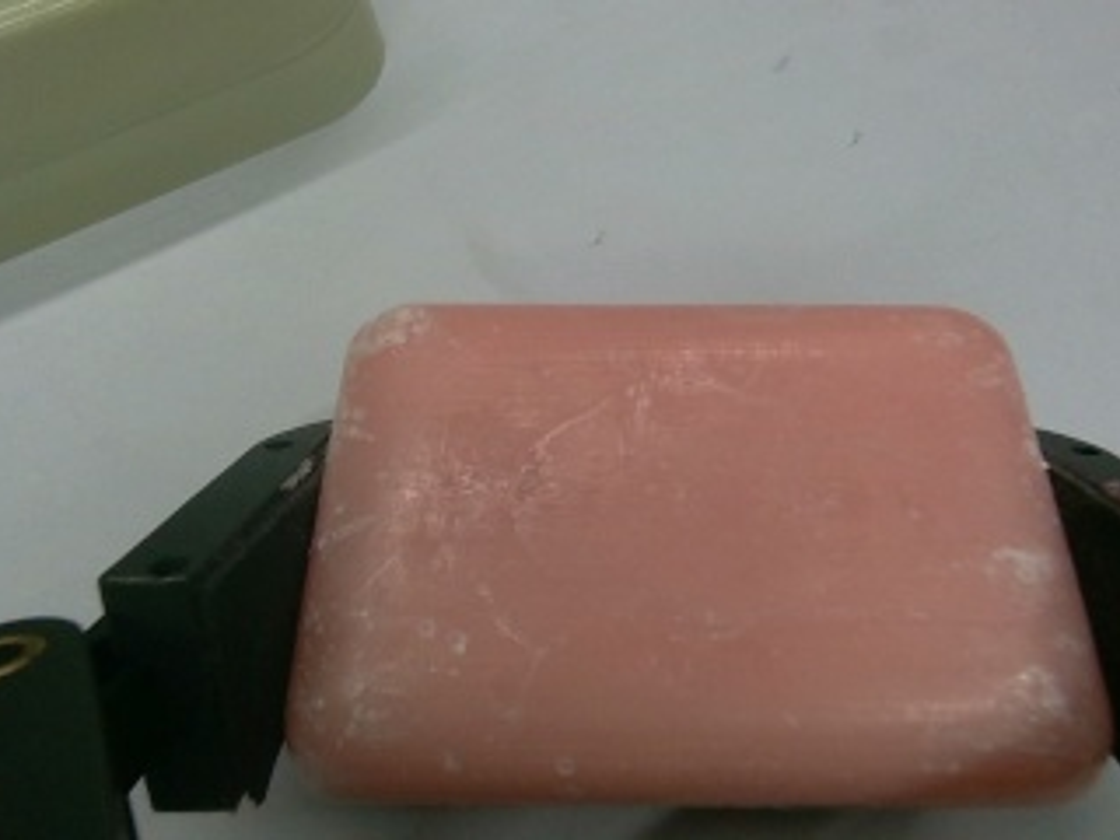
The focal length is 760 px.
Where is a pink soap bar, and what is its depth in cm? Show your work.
Location: (691, 579)
Endpoints: (318, 552), (1066, 558)
Size in pixels = √((1066 - 318)² + (558 - 552)²) = 748 px
Actual size ≈ 7.1 cm
Distance = focal length × actual size / size in pixels = 760 × 7.1 / 748 = 7.2 cm
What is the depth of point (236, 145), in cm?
13.0
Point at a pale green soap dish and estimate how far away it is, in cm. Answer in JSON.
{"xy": [43, 110], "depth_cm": 11.0}
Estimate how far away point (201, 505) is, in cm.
7.2
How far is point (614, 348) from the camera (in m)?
0.080
